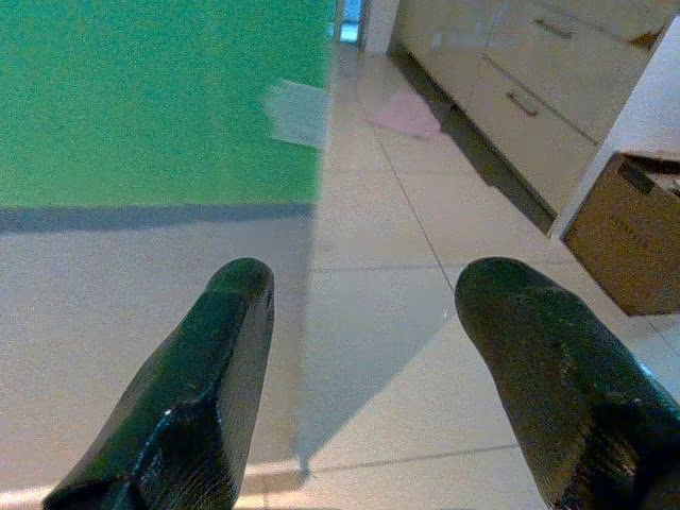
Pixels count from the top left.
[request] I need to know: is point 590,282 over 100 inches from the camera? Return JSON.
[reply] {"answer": false}
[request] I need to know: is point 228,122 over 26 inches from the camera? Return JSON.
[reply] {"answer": false}
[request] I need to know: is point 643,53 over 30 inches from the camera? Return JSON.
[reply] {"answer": true}
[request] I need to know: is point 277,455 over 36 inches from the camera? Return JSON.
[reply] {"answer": false}
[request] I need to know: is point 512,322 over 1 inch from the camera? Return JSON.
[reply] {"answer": true}
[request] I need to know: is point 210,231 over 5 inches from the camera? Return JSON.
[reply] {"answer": true}
